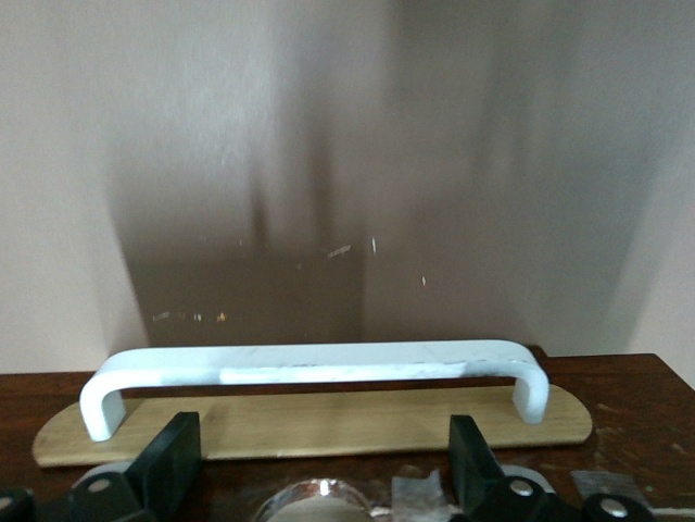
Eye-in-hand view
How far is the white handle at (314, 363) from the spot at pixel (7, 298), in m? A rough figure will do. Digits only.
0.26
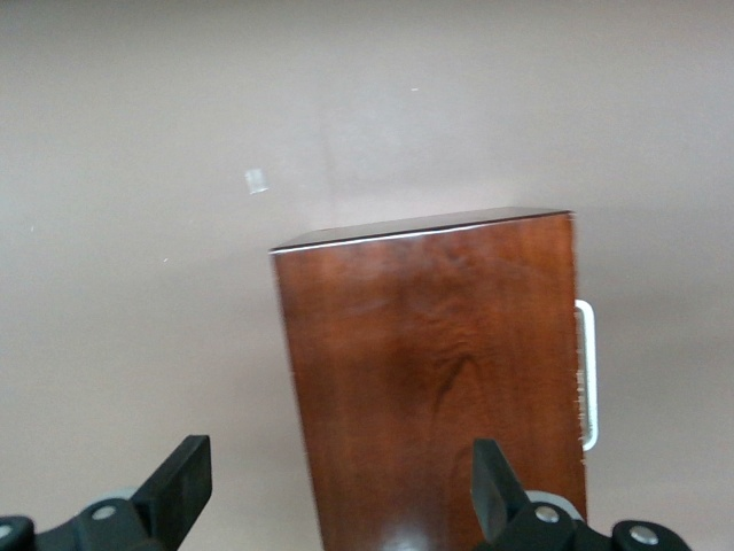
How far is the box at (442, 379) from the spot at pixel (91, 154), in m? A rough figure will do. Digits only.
0.53
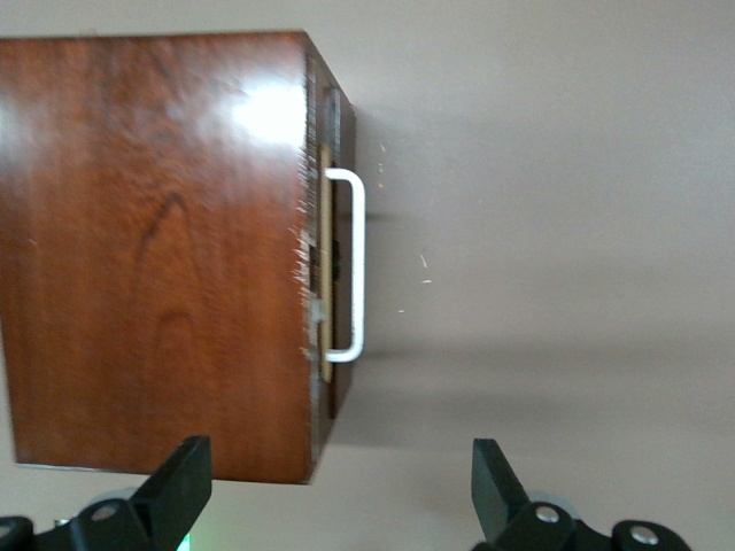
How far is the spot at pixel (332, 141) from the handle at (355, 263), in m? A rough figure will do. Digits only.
0.11
